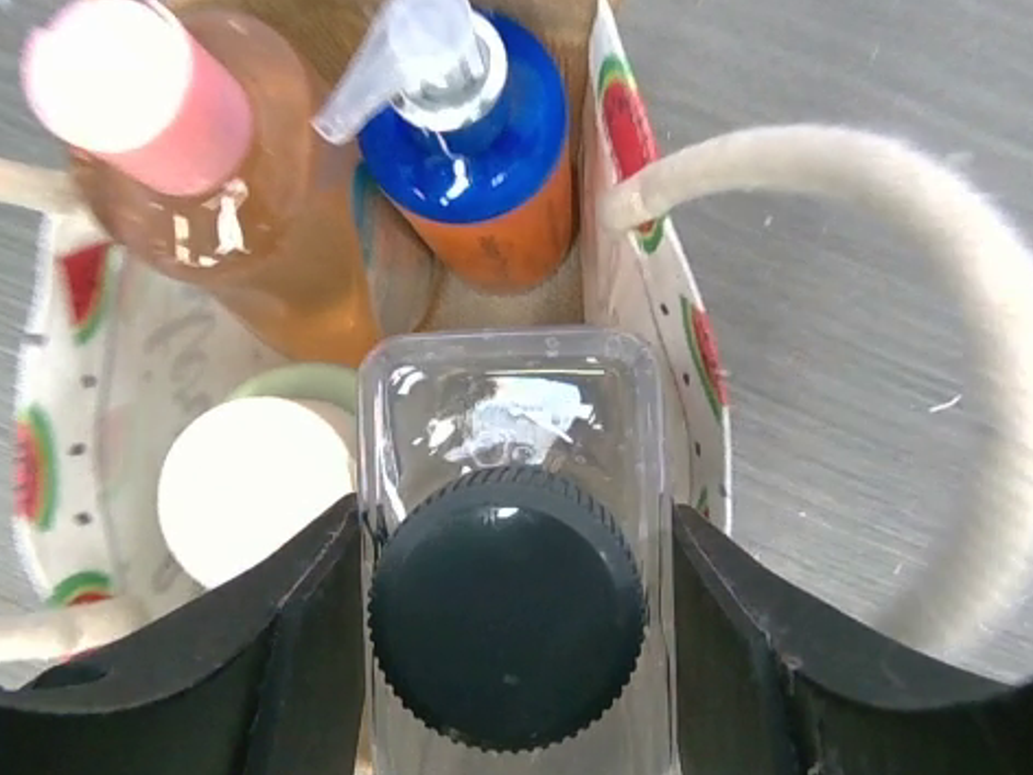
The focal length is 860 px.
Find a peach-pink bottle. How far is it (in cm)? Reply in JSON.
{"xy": [171, 119], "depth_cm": 15.6}
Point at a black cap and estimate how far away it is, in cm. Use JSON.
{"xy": [508, 611], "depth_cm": 10.5}
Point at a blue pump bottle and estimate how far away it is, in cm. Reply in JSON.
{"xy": [478, 132], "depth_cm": 20.3}
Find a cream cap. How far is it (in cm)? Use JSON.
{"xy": [254, 487], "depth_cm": 19.8}
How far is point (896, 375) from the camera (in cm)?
34.4
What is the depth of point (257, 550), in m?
0.20
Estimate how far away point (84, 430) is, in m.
0.23
